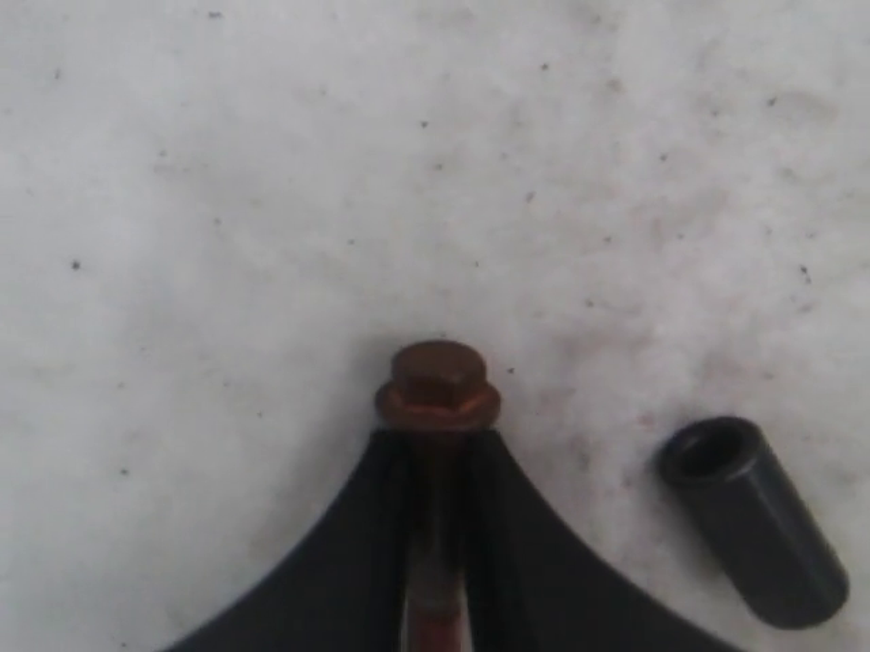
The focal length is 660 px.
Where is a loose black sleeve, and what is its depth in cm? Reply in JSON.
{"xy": [755, 516], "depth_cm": 10.3}
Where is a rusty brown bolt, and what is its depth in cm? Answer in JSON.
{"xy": [438, 387], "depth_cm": 10.2}
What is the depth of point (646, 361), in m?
0.113
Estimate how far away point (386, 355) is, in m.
0.112
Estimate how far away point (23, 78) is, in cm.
9.9
